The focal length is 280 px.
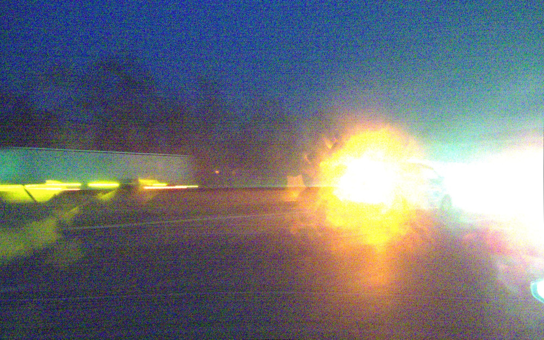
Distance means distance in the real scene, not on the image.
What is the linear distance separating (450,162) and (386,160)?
39423 millimetres

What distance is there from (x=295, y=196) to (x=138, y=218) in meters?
6.04

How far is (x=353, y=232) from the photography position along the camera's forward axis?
24.0ft

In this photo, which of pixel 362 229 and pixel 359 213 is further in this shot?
pixel 359 213

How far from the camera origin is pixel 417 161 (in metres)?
37.7

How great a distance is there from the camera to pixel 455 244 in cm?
605

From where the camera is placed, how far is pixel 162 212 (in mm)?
8836

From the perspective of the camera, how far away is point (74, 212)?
7.78 meters

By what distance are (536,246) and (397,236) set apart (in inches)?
144

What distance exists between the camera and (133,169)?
87.9 feet

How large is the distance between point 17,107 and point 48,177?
1119 inches

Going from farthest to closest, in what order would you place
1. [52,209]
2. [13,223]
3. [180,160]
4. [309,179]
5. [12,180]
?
[180,160] > [12,180] > [309,179] > [52,209] > [13,223]

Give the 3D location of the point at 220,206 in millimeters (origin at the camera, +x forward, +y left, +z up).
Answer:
(9915, 1914, -1174)

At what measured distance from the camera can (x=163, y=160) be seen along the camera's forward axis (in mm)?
28325

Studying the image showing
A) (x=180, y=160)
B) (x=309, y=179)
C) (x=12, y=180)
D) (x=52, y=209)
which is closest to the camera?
(x=52, y=209)

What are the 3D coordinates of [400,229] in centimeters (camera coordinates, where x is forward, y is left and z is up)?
(748, -338, -149)

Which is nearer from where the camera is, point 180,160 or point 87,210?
point 87,210

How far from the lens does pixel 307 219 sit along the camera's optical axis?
862 cm

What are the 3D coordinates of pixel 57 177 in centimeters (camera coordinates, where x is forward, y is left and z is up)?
(2373, 1844, -47)

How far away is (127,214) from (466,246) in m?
8.76

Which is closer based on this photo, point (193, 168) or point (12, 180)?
point (12, 180)

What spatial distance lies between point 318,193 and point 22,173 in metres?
25.6

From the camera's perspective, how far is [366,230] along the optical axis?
7.29 metres
